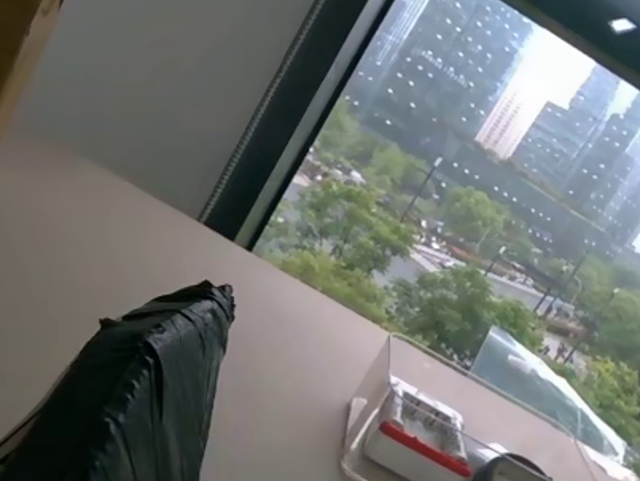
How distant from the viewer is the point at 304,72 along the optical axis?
32.69 inches

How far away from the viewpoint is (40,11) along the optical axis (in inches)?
18.57

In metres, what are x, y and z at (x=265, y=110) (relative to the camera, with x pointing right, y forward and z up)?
(-0.067, 0.802, 0.163)

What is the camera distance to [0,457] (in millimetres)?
63

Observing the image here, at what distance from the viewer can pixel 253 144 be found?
32.63 inches

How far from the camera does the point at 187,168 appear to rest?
80.4 cm

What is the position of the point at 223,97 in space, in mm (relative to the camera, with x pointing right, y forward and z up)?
(-117, 792, 176)

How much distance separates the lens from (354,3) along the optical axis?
0.818 metres

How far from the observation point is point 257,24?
782 millimetres

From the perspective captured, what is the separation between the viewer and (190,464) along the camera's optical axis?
0.288 feet

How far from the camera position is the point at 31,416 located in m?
0.069

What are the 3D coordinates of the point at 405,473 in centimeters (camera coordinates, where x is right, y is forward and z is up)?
(5.3, 38.1, -14.4)

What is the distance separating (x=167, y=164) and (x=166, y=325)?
75.4cm
